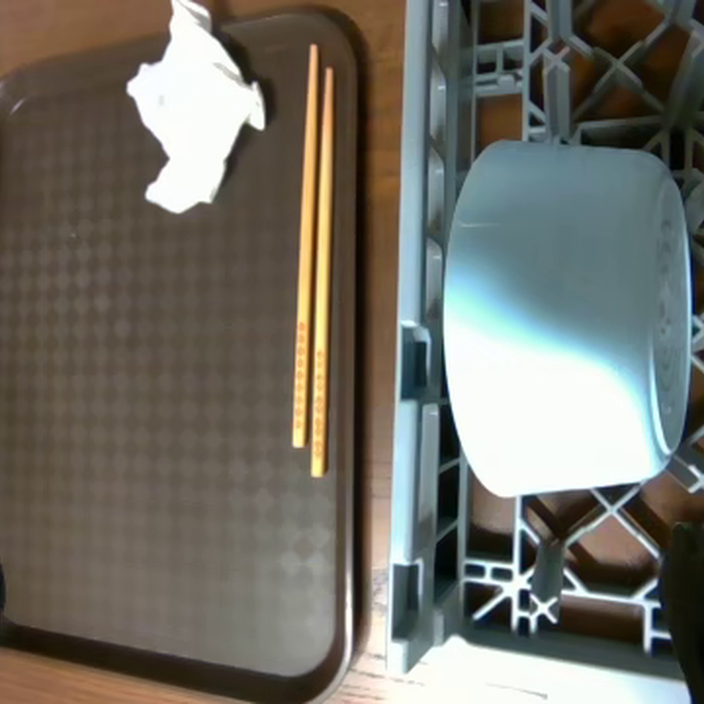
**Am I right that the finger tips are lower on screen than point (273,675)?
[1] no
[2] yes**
1

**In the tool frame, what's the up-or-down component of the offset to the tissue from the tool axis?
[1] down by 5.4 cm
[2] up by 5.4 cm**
2

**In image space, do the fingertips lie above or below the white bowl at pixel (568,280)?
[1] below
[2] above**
1

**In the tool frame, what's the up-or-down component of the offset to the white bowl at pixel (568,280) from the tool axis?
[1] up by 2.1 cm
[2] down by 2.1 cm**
1

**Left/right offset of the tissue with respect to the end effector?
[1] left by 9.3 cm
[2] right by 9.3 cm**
1

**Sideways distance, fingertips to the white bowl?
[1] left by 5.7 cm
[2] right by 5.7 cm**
2

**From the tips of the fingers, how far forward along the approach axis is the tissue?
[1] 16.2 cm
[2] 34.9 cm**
2

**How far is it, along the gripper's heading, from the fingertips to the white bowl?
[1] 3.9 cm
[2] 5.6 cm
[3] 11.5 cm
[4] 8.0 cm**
4

